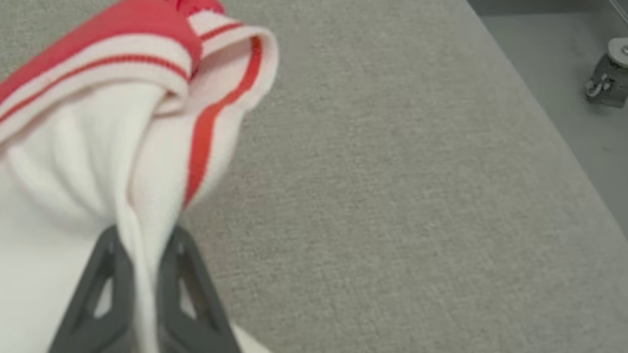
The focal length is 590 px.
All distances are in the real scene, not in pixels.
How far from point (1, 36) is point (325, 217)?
173 millimetres

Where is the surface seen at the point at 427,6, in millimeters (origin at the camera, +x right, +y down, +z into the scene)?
(57, -91, 341)

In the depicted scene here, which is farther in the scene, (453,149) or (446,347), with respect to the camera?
(453,149)

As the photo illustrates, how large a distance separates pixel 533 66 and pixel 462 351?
0.654 metres

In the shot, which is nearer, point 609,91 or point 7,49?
point 7,49

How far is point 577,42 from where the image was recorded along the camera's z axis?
33.71 inches

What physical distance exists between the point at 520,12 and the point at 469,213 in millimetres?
673

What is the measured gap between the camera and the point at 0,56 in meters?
0.244

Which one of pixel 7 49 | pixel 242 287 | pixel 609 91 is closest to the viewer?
pixel 242 287

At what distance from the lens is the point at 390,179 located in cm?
26.4

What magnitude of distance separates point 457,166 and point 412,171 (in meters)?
0.022

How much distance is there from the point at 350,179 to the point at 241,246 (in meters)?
0.059

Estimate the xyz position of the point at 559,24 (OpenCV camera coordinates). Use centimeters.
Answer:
(30.8, -19.7, 86.8)

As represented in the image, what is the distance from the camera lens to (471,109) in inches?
11.91

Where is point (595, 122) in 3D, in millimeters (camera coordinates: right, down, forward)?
(322, -62, 794)

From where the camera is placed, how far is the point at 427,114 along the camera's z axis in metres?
0.292

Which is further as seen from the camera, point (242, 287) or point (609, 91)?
point (609, 91)

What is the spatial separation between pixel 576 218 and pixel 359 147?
0.315 ft

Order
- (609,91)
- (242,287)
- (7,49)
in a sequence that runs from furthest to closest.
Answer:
(609,91)
(7,49)
(242,287)

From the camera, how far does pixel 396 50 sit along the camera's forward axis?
1.022 feet

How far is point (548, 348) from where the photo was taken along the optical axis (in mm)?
242

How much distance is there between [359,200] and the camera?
253mm

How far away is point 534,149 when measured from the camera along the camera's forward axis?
0.299 meters
